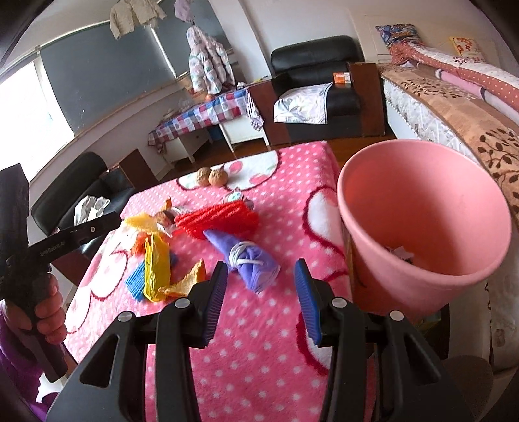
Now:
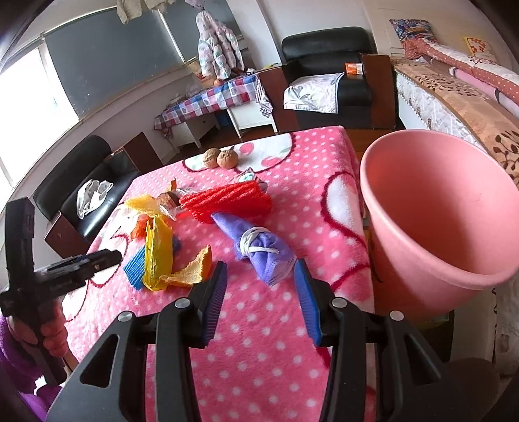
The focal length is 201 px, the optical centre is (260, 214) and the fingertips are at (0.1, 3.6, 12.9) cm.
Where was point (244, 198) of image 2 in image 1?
[232, 216]
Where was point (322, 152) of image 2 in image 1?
[305, 168]
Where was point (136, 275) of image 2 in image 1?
[137, 288]
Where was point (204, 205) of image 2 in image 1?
[196, 223]
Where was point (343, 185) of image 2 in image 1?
[323, 199]
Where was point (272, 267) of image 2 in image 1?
[257, 277]
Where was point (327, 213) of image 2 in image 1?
[307, 226]
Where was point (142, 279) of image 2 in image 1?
[143, 291]
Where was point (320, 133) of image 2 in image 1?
[304, 149]
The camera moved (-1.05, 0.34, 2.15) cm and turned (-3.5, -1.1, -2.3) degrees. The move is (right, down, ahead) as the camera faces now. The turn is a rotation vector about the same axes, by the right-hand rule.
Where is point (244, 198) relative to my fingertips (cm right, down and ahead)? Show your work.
In image 1: (232, 216)
Lens distortion: small
Without the rotation = (232, 216) rotated by (3.5, 1.1, 2.3) degrees = (236, 203)
Disparity in x = 236 - 244 = -8 px, too small to triangulate
Depth ≈ 19.2 cm
Right of the camera = (x - centre x) * depth / focal length = (244 - 260) * 19.2 / 201 = -1.5 cm
Down from the camera = (y - centre y) * depth / focal length = (198 - 214) * 19.2 / 201 = -1.5 cm
Offset = (right, down, depth) - fingertips = (-1.5, -1.5, 19.2) - (0.1, 3.6, 12.9) = (-1.6, -5.1, 6.3) cm
Is that point where the fingertips would close? no
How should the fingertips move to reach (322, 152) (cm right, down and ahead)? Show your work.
In image 1: (305, 168)
Lens distortion: too large to triangulate
Depth ≈ 26.6 cm
Right of the camera ≈ 8.8 cm
Down from the camera ≈ -8.7 cm
Offset = (right, down, depth) - fingertips = (8.8, -8.7, 26.6) - (0.1, 3.6, 12.9) = (8.7, -12.3, 13.7) cm
Is that point where the fingertips would close? no
